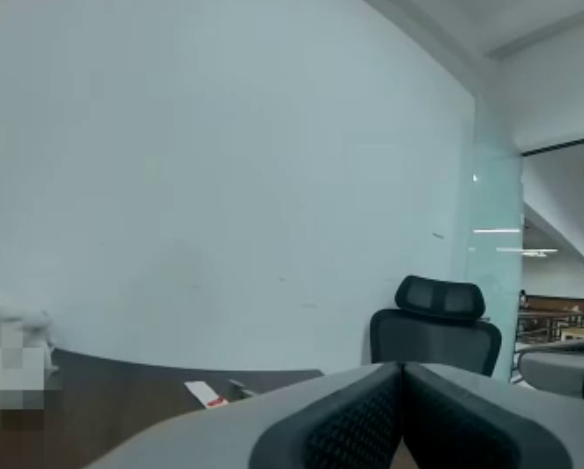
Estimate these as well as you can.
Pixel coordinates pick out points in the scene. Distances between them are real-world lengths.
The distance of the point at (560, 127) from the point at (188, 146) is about 269 cm.
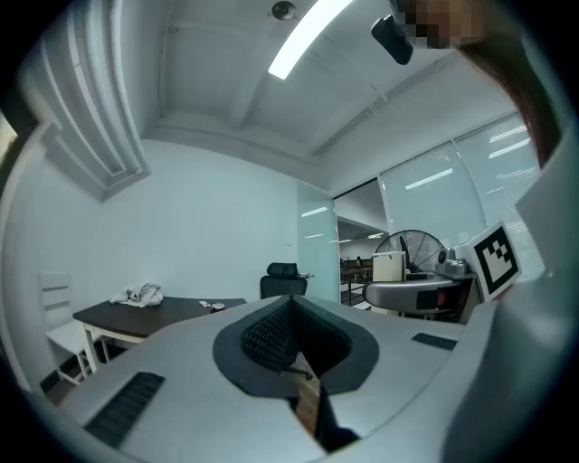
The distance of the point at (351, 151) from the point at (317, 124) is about 90 cm.
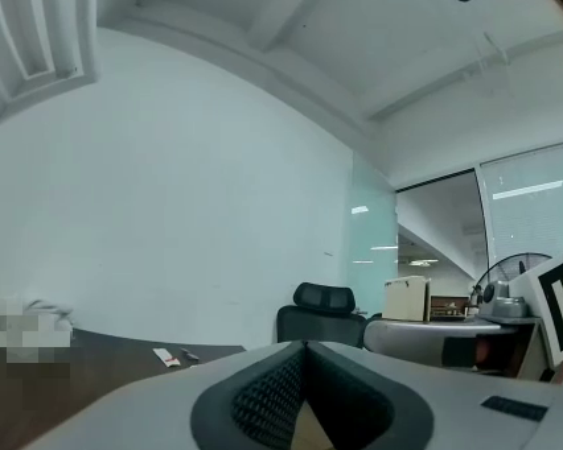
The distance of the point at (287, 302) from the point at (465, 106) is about 302 cm.
